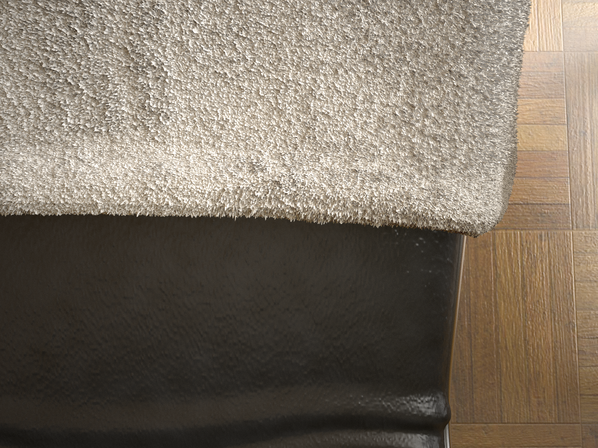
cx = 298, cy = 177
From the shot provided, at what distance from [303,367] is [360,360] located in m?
0.04

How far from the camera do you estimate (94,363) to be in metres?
0.37

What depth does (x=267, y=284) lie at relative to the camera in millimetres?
356

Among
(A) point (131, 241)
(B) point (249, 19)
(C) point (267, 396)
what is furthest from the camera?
(C) point (267, 396)

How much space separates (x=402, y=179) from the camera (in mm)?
306

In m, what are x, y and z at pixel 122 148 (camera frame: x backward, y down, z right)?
(-0.30, -0.02, -0.10)

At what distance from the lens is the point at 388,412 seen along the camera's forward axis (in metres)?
0.38

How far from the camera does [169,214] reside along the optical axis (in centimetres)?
32

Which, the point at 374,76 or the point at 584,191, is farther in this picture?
the point at 584,191

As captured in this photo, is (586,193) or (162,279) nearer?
(162,279)

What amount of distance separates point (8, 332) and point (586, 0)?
83cm

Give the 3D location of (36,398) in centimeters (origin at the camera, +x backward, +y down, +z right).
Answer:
(-38, 16, -19)

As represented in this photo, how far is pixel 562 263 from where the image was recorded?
2.37ft

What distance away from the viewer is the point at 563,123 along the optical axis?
74 cm

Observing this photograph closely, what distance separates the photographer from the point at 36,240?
1.14ft

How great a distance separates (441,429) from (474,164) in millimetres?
223

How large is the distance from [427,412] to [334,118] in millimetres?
240

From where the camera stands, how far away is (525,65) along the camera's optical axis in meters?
0.75

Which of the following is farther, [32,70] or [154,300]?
[154,300]

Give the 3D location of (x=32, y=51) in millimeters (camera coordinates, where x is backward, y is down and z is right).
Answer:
(-291, -71, -150)

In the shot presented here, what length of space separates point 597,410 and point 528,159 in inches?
14.0

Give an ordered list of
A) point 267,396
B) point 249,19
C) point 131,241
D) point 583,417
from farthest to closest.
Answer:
point 583,417
point 267,396
point 131,241
point 249,19

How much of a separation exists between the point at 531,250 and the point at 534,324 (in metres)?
0.10
